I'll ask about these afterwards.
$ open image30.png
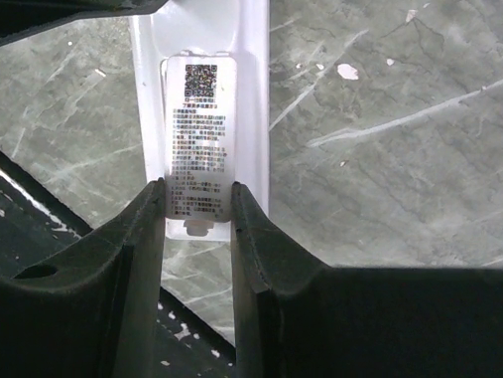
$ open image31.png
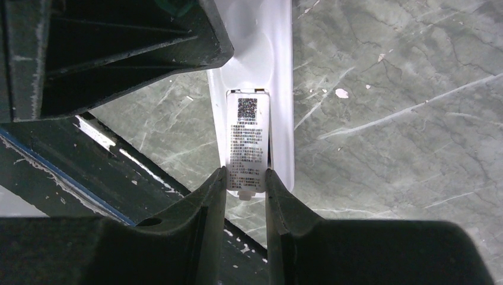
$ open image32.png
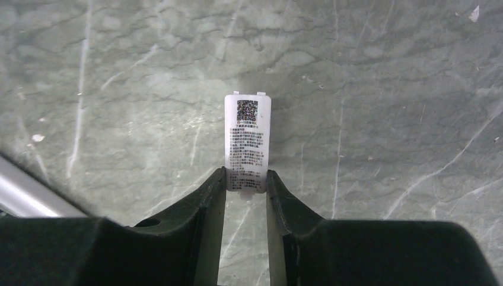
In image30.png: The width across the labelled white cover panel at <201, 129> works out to 2.3 cm.
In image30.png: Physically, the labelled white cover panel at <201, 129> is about 5.5 cm in length.
